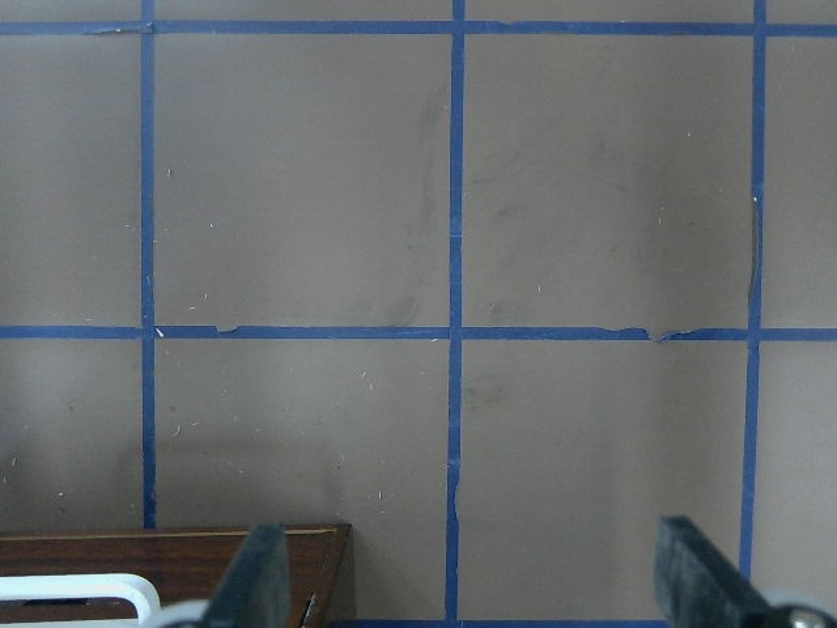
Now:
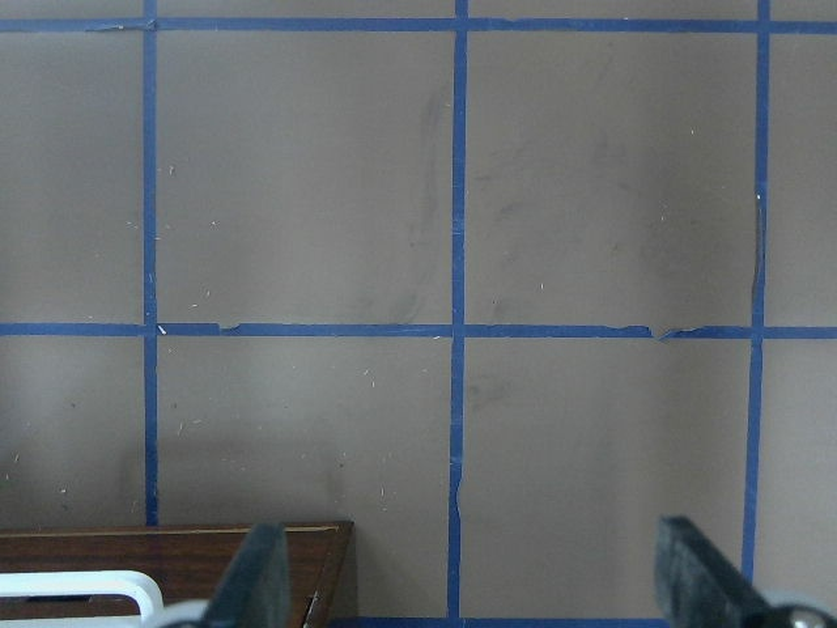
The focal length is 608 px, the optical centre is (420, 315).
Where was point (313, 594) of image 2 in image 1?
[310, 597]
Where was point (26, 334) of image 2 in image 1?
[24, 337]
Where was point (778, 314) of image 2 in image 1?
[775, 316]
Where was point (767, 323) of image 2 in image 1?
[763, 325]
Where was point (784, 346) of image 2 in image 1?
[781, 348]
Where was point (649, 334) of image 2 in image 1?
[646, 336]
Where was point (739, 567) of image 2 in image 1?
[738, 568]
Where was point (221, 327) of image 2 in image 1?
[219, 330]
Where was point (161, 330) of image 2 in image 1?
[159, 332]
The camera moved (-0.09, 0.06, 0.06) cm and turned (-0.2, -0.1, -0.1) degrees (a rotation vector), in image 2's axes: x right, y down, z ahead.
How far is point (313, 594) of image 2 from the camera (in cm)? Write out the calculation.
Match in image 1: (310, 597)
Lens distortion: small
Corrected for the turn = (310, 597) rotated by (0.2, 0.1, 0.1) degrees = (311, 594)
Shift in x = 311 - 313 = -2 px, too small to triangulate
Depth ≈ 36.5 cm
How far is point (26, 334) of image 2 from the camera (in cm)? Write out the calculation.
Match in image 1: (24, 337)
Lens distortion: small
Corrected for the turn = (24, 337) rotated by (0.2, 0.1, 0.1) degrees = (26, 334)
Shift in x = 26 - 26 = 0 px, too small to triangulate
Depth ≈ 48.2 cm
